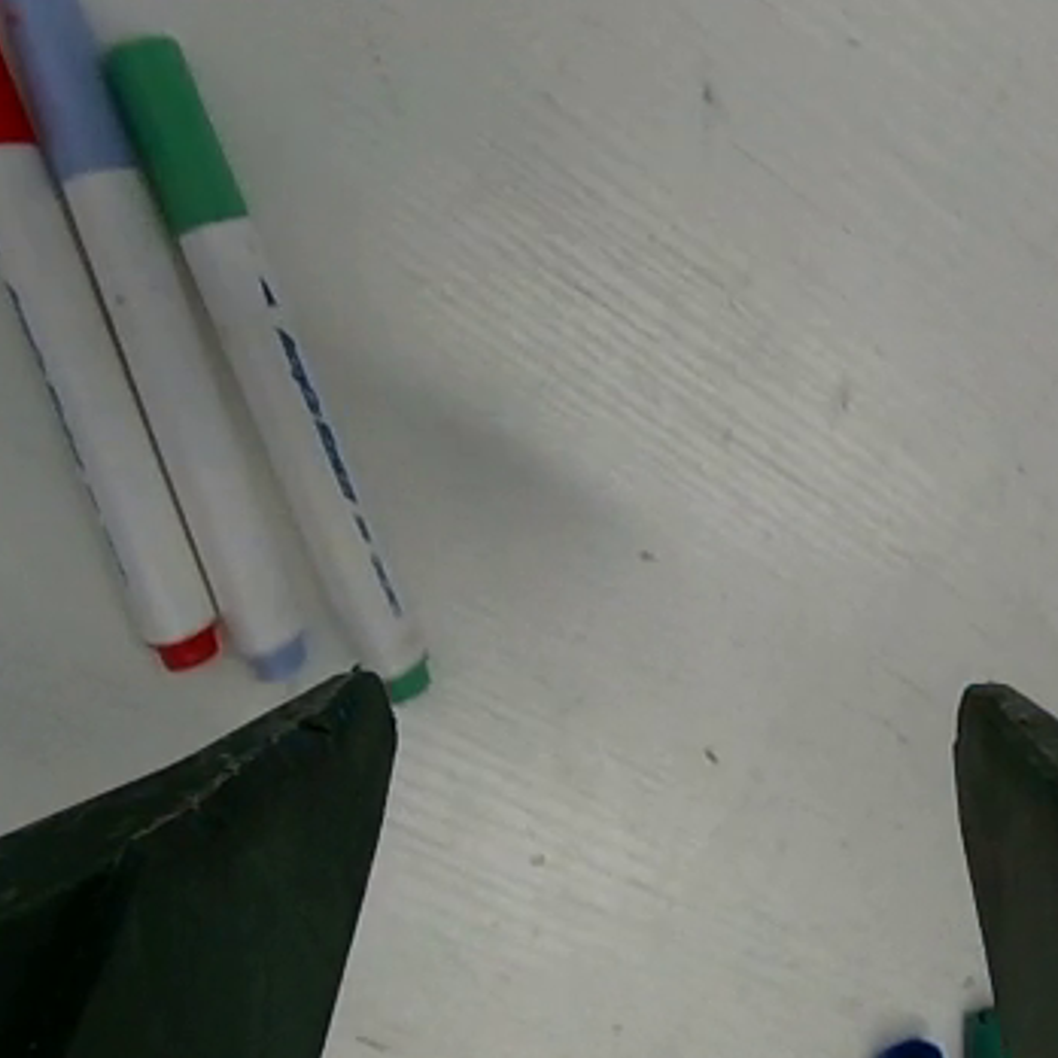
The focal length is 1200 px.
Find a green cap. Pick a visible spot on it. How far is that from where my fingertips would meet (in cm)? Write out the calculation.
Where the fingertips would meet: at (667, 708), depth ≈ 14.9 cm
Green cap: at (147, 74), depth ≈ 19.3 cm
Ahead = object depth − fingertip depth = 19.3 − 14.9 = 4.4 cm
Right of the fingertips ≈ -8.6 cm
Down from the fingertips ≈ -9.8 cm
Total distance = √(ahead² + right² + down²) = √(4.4² + (-8.6)² + (-9.8)²) = 13.8 cm
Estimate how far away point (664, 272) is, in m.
0.233
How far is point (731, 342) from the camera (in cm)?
23.9
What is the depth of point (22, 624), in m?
0.216
